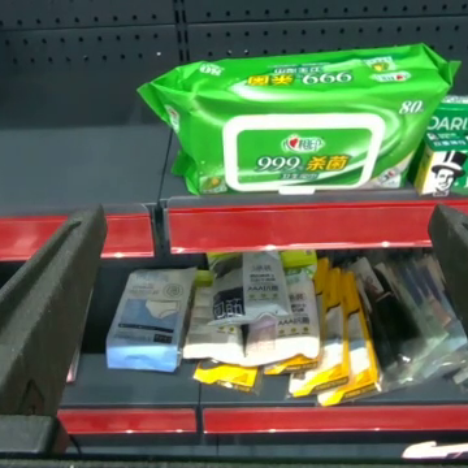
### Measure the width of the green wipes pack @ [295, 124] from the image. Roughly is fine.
Roughly 4 in.

